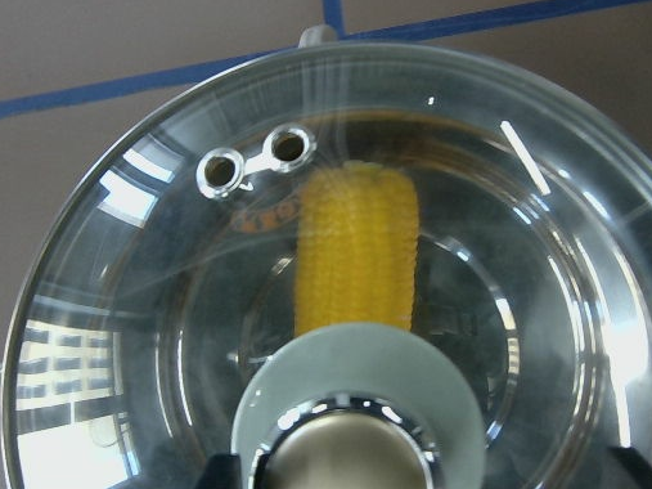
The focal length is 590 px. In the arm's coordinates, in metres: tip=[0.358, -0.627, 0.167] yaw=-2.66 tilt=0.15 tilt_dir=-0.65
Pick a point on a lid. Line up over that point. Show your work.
Lid: at (386, 191)
Spot straight below the gripper: (418, 462)
Gap right in the picture ≈ -0.010 m
Gap up in the picture ≈ 0.082 m
Picture right, in the arm's axes = (cos(yaw), sin(yaw)) = (cos(-2.66), sin(-2.66)) = (-0.886, -0.463)
Picture up, in the arm's axes = (-sin(yaw), cos(yaw)) = (0.463, -0.886)
Move = gap right × picture right + gap up × picture up = -0.010 × (-0.886, -0.463) + 0.082 × (0.463, -0.886) = (0.047, -0.068) m
New position = tip + move = (0.358, -0.627) + (0.047, -0.068) = (0.405, -0.695) m
Distance to move = √(0.047² + (-0.068)²) = 0.083 m
Lined up before moving (within 0.02 m)? 0.083 ≥ 0.02, so no
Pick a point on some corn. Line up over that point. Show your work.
Corn: at (360, 207)
Spot straight below the gripper: (418, 462)
Gap right in the picture ≈ -0.020 m
Gap up in the picture ≈ 0.076 m
Picture right, in the arm's axes = (cos(yaw), sin(yaw)) = (cos(-2.66), sin(-2.66)) = (-0.886, -0.463)
Picture up, in the arm's axes = (-sin(yaw), cos(yaw)) = (0.463, -0.886)
Move = gap right × picture right + gap up × picture up = -0.020 × (-0.886, -0.463) + 0.076 × (0.463, -0.886) = (0.053, -0.058) m
New position = tip + move = (0.358, -0.627) + (0.053, -0.058) = (0.411, -0.685) m
Distance to move = √(0.053² + (-0.058)²) = 0.079 m
Lined up before moving (within 0.02 m)? 0.079 ≥ 0.02, so no
